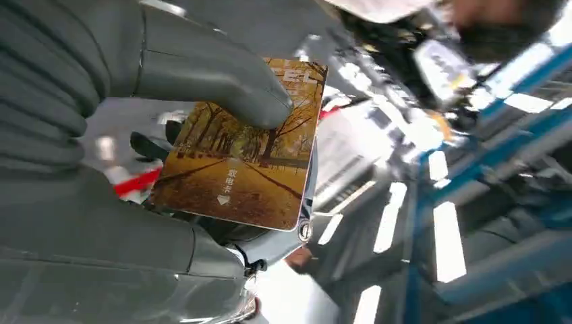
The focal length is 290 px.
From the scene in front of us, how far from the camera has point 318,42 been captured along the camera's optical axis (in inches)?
136.30

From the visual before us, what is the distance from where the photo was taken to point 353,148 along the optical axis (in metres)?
7.60

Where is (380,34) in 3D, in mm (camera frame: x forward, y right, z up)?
(1871, 609, 835)

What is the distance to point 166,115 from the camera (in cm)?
244.5

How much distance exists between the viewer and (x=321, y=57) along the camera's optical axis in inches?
137.35

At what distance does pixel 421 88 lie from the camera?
183.8 centimetres

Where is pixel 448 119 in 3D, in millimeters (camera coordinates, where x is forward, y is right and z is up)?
(1906, 1069, 292)

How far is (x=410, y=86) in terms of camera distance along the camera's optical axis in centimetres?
188.3

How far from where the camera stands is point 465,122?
1.89 meters

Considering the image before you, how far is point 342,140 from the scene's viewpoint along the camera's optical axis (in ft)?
25.07
